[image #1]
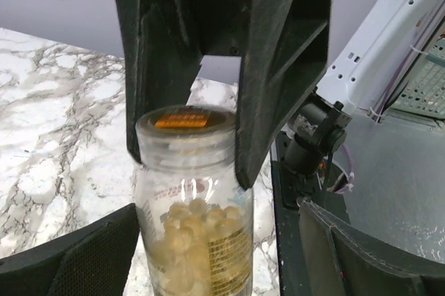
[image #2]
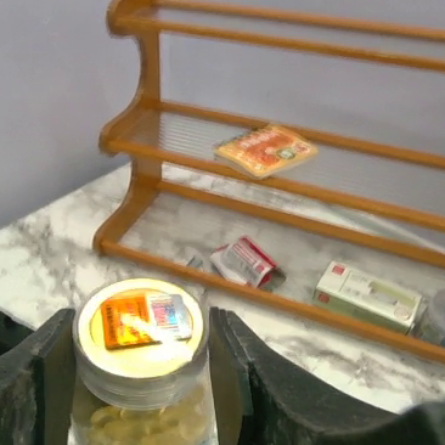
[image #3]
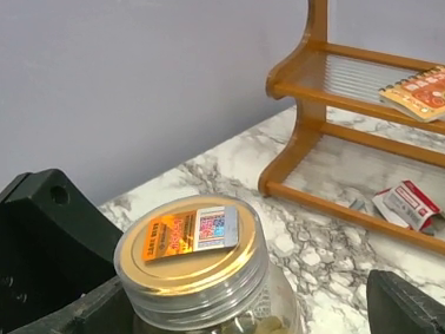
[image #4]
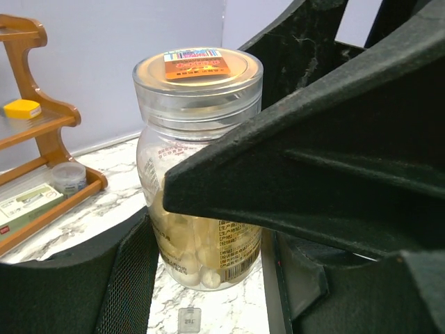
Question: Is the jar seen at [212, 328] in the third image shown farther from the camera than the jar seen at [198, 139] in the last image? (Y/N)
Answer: Y

